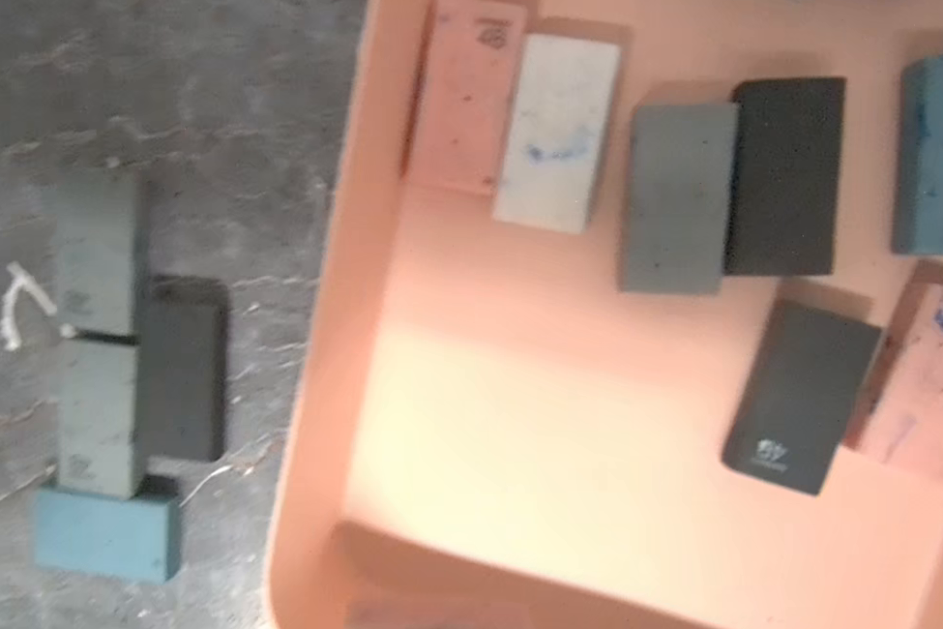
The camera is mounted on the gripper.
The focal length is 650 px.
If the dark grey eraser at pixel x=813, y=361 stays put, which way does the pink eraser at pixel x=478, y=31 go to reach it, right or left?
Right.
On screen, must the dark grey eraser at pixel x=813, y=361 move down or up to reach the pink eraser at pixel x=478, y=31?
Up.
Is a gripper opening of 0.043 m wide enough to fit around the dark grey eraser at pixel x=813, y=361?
Yes.
